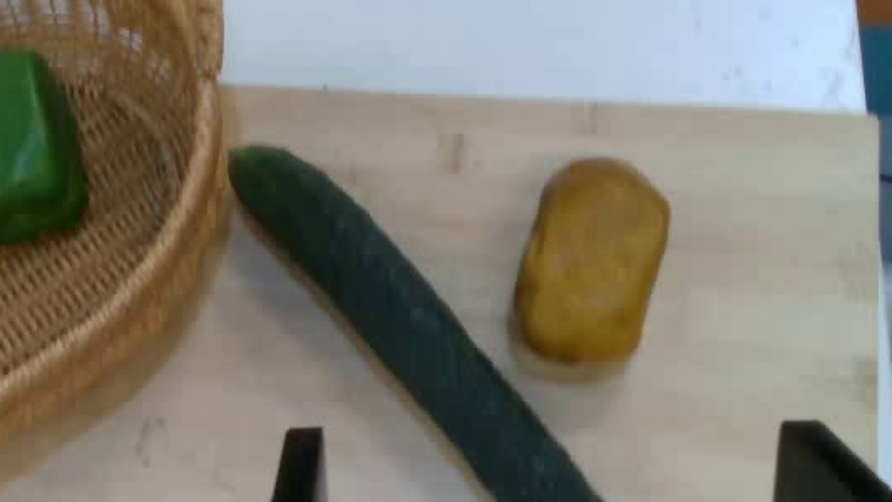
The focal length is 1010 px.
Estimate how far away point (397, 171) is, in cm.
51.3
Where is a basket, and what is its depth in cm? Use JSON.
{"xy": [71, 365], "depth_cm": 42.9}
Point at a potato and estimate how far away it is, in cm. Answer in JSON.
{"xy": [593, 261], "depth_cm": 41.2}
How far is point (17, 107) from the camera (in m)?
0.478
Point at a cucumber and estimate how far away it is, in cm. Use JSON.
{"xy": [440, 365], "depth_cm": 42.0}
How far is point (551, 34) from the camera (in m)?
0.536
